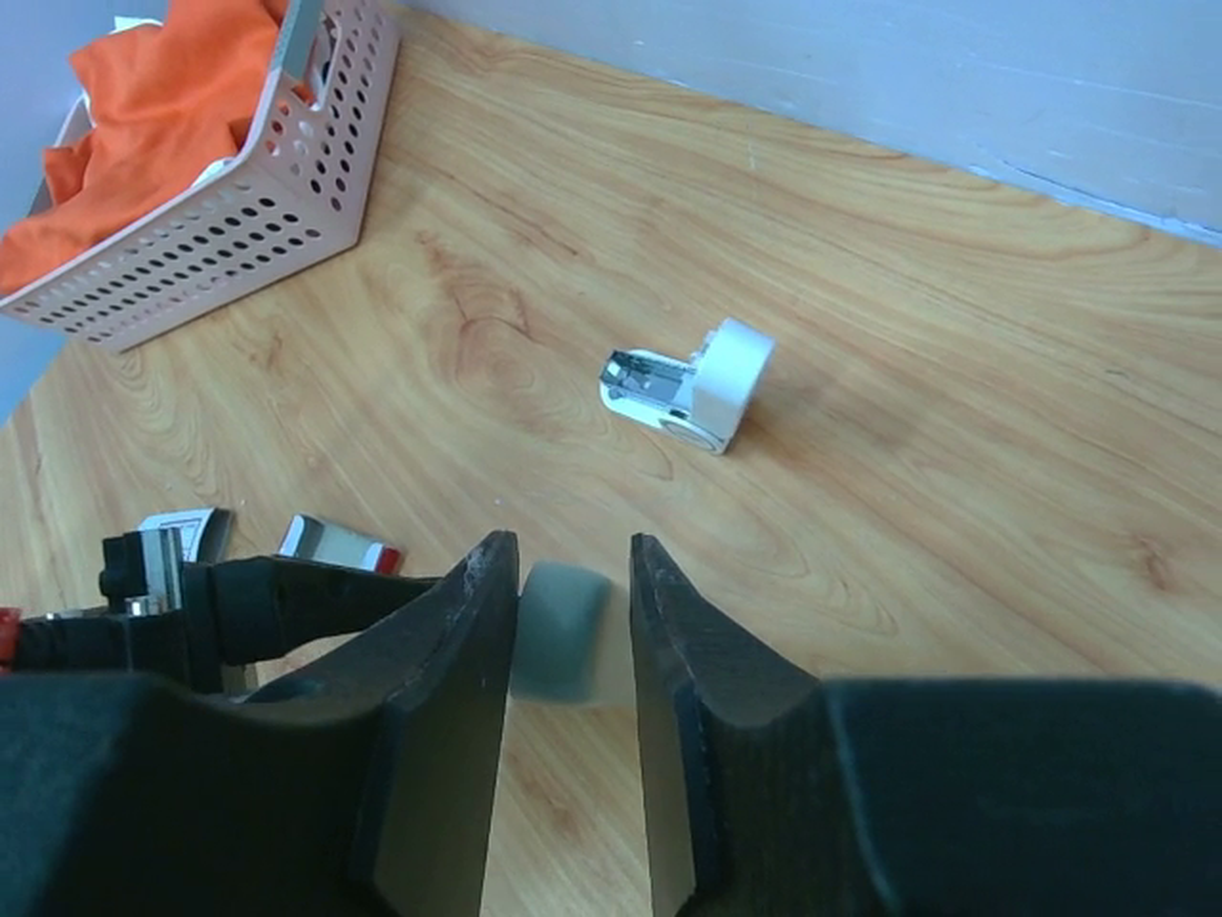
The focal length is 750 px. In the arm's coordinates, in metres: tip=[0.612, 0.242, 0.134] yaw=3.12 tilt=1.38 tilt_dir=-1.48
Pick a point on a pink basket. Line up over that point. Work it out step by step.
Pink basket: pixel (281, 209)
Spot straight below the gripper: (593, 563)
Error right in the picture: about -0.231 m
Error up in the picture: about 0.259 m
Picture right, in the arm's axes = (cos(yaw), sin(yaw)) = (cos(3.12), sin(3.12)) = (-1.000, 0.022)
Picture up, in the arm's axes = (-sin(yaw), cos(yaw)) = (-0.022, -1.000)
Move = error right * picture right + error up * picture up = -0.231 * (-1.000, 0.022) + 0.259 * (-0.022, -1.000) = (0.225, -0.264) m
Goal = tip + move = (0.612, 0.242) + (0.225, -0.264) = (0.837, -0.022) m
Length of the move = sqrt(0.225^2 + (-0.264)^2) = 0.347 m
Lined up already (within 0.02 m)? 0.347 >= 0.02, so no
